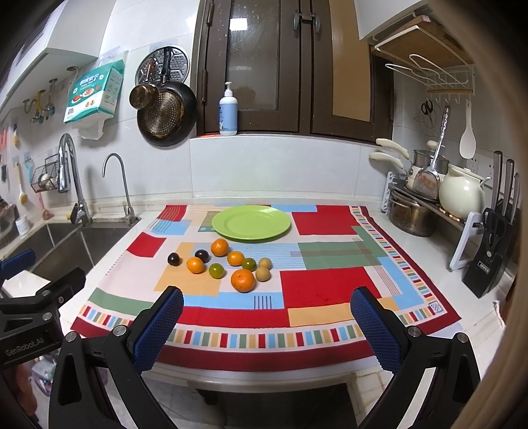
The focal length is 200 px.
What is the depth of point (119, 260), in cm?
37.1
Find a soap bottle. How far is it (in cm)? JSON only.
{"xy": [228, 111], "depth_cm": 56.1}
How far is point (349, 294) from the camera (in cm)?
33.5
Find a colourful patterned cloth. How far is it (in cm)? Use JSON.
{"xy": [323, 287], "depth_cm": 35.5}
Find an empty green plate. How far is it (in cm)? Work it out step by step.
Position in the image: (251, 222)
Edges: (211, 223), (291, 223)
Size in pixels = 291 - 211 = 80 px
Actual size ≈ 21.7 cm
Depth = focal length · actual size / size in pixels = 200 · 21.7 / 80 = 54.2 cm
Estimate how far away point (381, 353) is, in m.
0.067
